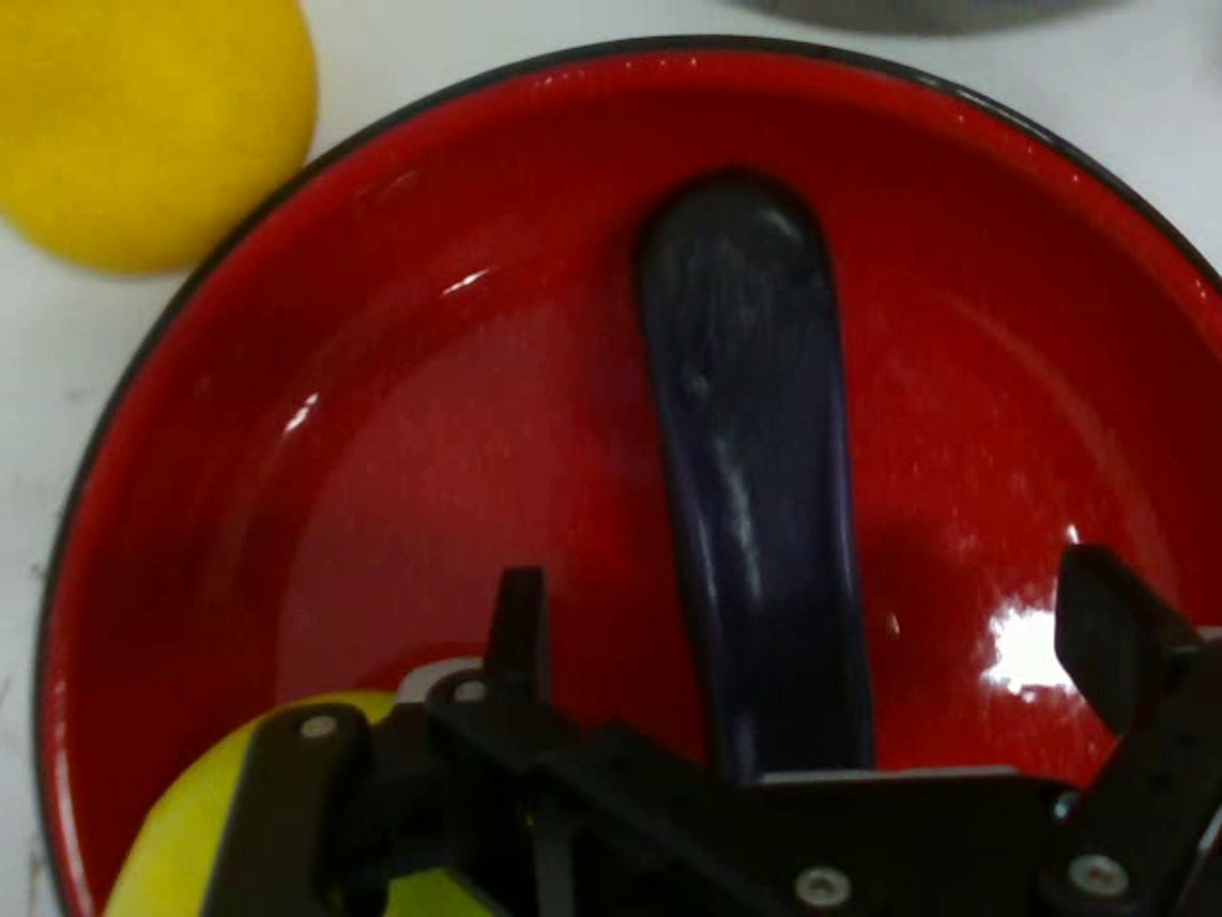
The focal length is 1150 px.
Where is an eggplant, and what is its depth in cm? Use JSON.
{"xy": [755, 480], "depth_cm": 21.1}
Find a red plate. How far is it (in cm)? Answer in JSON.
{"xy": [422, 480], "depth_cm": 23.9}
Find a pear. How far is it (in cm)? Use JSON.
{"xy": [144, 115], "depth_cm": 19.9}
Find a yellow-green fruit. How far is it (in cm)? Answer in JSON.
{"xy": [193, 841], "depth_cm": 16.3}
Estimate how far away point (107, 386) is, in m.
0.25
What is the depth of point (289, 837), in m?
0.11
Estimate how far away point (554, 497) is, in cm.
23.8
